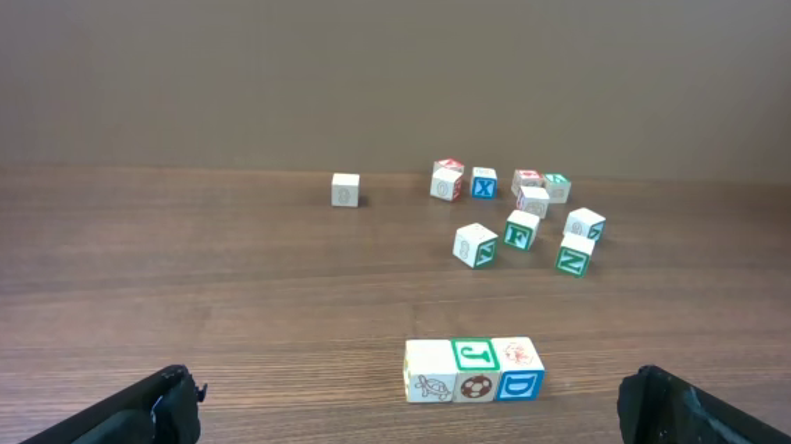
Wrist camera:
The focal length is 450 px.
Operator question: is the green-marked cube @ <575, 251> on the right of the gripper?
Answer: Yes
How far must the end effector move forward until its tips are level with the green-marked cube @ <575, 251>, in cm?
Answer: Approx. 32.3 cm.
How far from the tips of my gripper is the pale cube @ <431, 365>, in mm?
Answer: I'd put it at 211 mm.
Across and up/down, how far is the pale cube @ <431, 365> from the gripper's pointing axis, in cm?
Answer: Go 0.9 cm to the right and 14.0 cm down.
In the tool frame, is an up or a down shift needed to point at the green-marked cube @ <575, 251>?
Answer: You'd move down.
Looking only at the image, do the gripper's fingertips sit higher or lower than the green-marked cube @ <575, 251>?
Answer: The gripper's fingertips are lower in the image.
